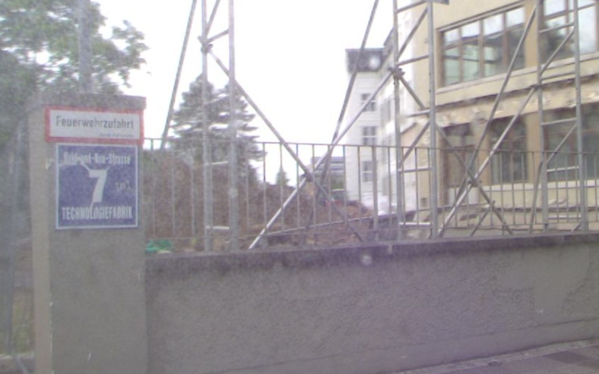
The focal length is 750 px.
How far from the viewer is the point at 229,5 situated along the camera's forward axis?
5.76 m

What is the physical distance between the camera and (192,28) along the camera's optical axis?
6.76 meters

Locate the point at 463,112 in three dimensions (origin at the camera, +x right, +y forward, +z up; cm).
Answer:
(687, 3110, 298)

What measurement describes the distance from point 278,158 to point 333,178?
599 mm

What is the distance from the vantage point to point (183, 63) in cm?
684

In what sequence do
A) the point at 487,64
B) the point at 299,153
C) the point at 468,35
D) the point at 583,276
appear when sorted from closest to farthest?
the point at 299,153 → the point at 583,276 → the point at 468,35 → the point at 487,64

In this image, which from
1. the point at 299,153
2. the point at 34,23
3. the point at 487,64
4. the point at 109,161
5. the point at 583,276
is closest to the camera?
the point at 109,161

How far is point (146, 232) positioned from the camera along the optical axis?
15.7ft

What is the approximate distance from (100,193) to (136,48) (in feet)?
90.6

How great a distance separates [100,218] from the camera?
4.62 meters

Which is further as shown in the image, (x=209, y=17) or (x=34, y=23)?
(x=34, y=23)

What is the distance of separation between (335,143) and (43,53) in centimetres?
2431

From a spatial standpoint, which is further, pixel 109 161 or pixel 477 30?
pixel 477 30

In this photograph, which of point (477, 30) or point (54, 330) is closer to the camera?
point (54, 330)

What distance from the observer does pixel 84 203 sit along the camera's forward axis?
4571 mm

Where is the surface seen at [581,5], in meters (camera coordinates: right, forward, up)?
(3.01, 7.87, 1.86)

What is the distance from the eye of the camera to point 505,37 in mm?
29428

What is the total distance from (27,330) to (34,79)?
20862mm

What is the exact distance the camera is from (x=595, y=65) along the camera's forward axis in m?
25.3

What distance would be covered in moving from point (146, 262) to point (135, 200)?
389 mm

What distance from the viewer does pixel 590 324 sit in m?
6.89

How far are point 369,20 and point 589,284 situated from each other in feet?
10.6

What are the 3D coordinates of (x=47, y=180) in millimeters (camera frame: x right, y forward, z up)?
(-1469, 4492, 39)
